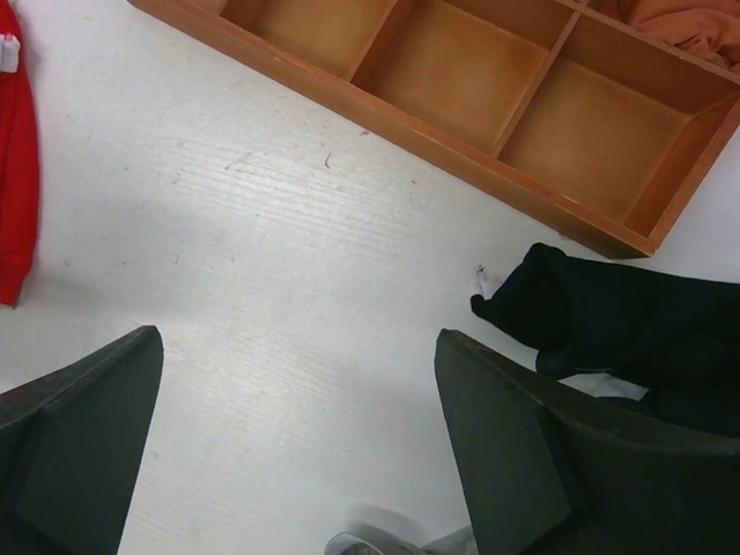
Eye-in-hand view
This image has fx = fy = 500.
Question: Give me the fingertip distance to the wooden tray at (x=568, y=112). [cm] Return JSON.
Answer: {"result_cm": 23.3}

